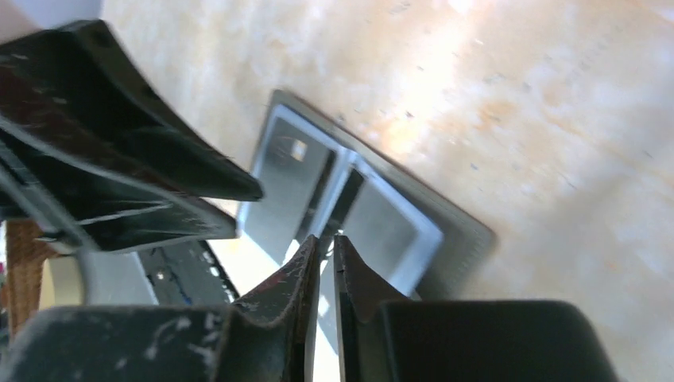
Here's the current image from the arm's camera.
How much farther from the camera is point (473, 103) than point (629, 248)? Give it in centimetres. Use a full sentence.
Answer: Point (473, 103) sits deeper in the scene than point (629, 248), by 3.3 cm.
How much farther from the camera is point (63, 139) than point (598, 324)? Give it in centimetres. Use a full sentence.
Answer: Point (63, 139) sits deeper in the scene than point (598, 324), by 2.7 cm.
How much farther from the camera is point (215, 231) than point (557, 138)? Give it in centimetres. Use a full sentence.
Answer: Point (215, 231) sits deeper in the scene than point (557, 138), by 5.1 cm.
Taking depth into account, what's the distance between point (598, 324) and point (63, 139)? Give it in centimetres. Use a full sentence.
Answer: The real-world distance between point (598, 324) and point (63, 139) is approximately 22.1 cm.
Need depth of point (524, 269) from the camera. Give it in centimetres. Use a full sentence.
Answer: From the look of it, point (524, 269) is 13.4 cm from the camera.
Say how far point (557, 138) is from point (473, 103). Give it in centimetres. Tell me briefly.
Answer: Straight-line distance, point (557, 138) to point (473, 103): 3.5 cm.
